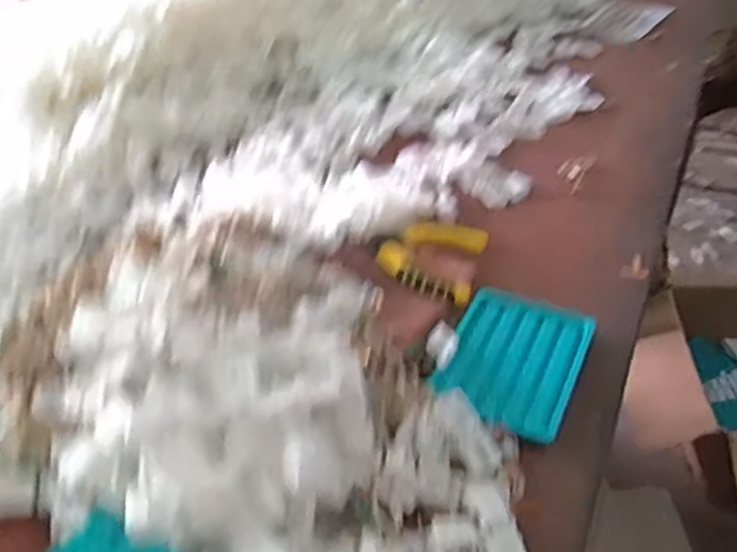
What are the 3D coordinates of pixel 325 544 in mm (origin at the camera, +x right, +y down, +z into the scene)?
(-24, 152, 434)

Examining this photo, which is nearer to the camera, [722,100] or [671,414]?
[671,414]

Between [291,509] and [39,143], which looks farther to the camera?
[39,143]

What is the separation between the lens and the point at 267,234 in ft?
2.09

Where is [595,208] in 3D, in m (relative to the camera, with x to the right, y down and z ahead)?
(0.220, -0.066, 0.742)

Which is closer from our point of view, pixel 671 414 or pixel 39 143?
pixel 39 143

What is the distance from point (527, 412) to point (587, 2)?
2.935ft

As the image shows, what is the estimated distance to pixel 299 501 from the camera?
0.43 metres

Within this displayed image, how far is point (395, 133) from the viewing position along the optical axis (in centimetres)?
90.6

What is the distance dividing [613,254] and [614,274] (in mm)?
27

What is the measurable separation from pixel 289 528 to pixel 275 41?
76.1cm

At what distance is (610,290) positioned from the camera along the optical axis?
66.1cm

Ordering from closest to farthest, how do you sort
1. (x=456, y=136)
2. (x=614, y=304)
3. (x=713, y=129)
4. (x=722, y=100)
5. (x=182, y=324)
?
(x=182, y=324)
(x=614, y=304)
(x=456, y=136)
(x=722, y=100)
(x=713, y=129)

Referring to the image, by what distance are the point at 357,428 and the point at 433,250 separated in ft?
0.81

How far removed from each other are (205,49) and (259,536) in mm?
708

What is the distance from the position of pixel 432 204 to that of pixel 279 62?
0.39 meters

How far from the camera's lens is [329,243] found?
638mm

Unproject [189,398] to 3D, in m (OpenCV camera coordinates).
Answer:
(-0.107, 0.073, 0.459)

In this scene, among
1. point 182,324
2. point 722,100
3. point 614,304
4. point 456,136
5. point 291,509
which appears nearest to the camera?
point 291,509

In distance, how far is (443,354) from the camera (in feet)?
1.81

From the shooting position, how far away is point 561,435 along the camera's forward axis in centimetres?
51.8

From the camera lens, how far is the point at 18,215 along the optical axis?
72.4cm

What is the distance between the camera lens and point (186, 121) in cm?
88.7
